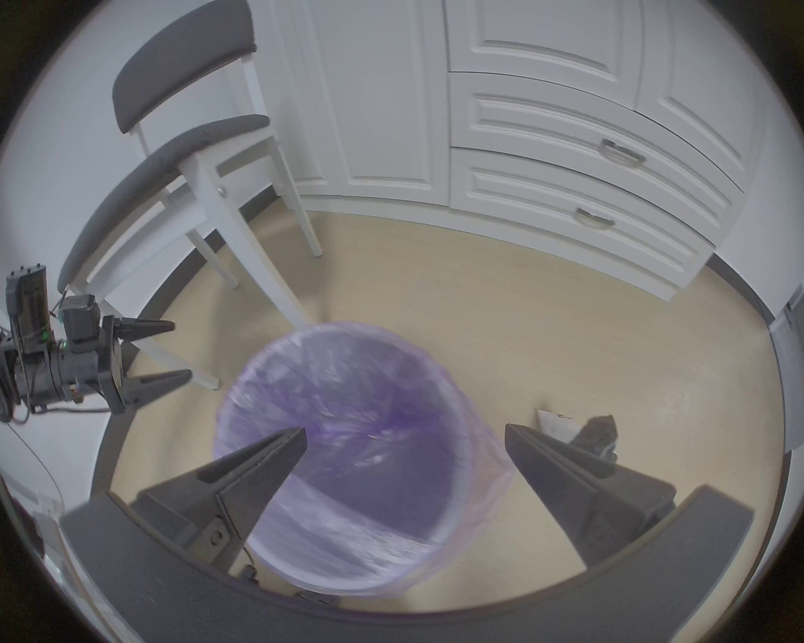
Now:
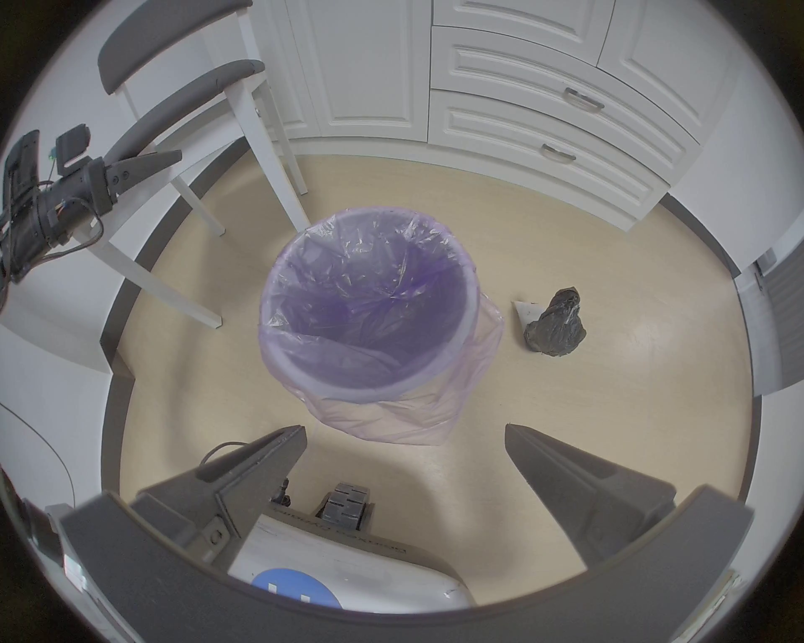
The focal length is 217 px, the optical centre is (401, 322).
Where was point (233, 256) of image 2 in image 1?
[239, 315]
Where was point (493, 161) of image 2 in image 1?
[522, 228]
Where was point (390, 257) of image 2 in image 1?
[369, 391]
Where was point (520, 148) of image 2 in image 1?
[552, 213]
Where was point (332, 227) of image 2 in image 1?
[298, 346]
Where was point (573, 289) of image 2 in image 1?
[610, 421]
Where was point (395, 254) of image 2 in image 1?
[375, 389]
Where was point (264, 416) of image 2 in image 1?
hidden
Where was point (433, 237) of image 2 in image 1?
[421, 381]
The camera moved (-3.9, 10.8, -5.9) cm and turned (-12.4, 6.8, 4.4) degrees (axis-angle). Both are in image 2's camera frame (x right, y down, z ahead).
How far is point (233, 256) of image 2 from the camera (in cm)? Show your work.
Same point in image 1: (239, 315)
Lens distortion: too large to triangulate
Depth ≈ 54.9 cm
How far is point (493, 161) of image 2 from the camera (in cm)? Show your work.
Same point in image 1: (522, 228)
Lens distortion: too large to triangulate
Depth ≈ 57.4 cm
